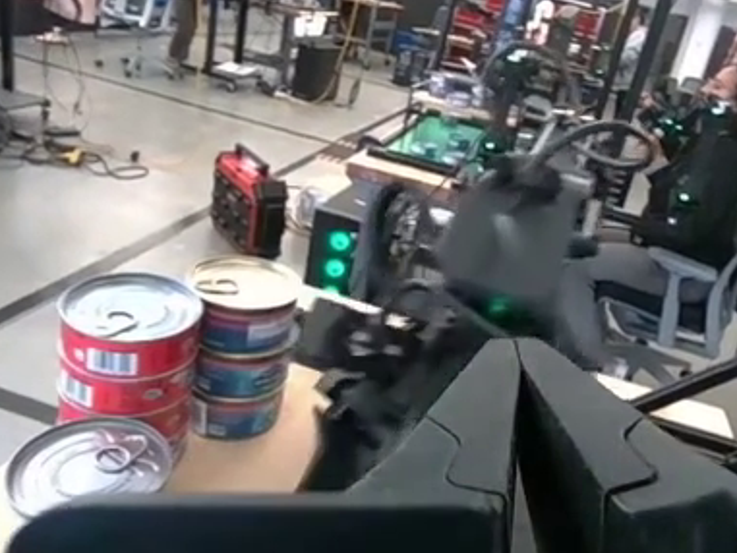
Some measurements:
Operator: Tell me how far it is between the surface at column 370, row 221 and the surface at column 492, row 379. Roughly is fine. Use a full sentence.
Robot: The Euclidean distance from the surface at column 370, row 221 to the surface at column 492, row 379 measures 2.0 meters.
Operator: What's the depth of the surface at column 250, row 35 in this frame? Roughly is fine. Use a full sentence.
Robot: The range from the camera to the surface at column 250, row 35 is 5.4 meters.
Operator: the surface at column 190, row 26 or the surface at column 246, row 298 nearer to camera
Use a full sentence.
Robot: Comparing the surface at column 190, row 26 and the surface at column 246, row 298, the smaller distance from the camera belongs to the surface at column 246, row 298.
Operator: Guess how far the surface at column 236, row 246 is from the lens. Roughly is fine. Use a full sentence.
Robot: The camera sees the surface at column 236, row 246 at a depth of 3.1 meters.
